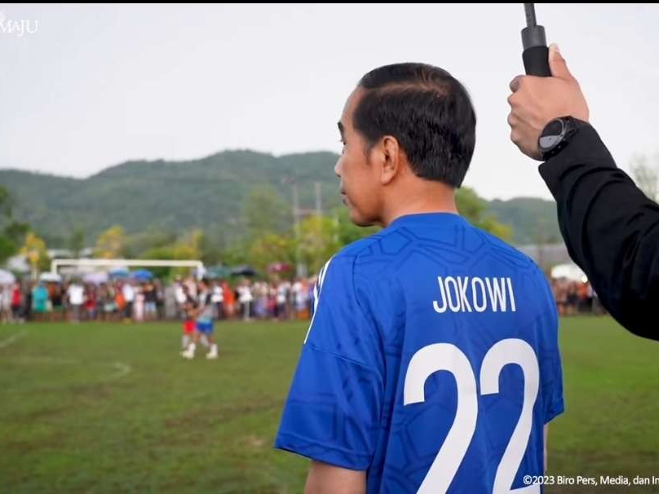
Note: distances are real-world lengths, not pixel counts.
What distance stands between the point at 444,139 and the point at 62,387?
1350 cm

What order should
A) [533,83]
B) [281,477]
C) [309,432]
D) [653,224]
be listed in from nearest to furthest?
[653,224] < [533,83] < [309,432] < [281,477]

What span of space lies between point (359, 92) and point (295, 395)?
2.89 ft

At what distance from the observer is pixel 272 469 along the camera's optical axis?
8.21 metres

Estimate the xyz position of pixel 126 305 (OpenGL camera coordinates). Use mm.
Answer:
(-9599, -2764, -40349)

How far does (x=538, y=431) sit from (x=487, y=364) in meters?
0.35

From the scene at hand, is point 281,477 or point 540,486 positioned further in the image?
point 281,477

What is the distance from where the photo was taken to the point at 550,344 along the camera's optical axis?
2.52m

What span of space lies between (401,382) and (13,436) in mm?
9064

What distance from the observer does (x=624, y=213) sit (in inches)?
54.9

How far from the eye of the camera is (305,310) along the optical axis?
3975 cm

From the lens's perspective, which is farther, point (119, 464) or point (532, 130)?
point (119, 464)

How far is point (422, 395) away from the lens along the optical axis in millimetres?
2208

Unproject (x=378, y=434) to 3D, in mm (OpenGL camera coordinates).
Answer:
(129, -490, -2206)

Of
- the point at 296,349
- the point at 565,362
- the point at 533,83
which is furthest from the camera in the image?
the point at 296,349

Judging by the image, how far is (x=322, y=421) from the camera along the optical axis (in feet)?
7.02

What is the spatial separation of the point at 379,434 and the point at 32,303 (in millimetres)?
39899

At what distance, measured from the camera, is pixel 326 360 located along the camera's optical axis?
7.06 ft

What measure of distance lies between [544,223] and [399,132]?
243 feet

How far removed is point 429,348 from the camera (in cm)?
221

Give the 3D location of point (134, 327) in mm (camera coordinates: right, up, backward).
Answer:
(-7726, -3181, -33688)

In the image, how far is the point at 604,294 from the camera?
56.0 inches

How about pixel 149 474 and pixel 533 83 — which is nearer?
pixel 533 83
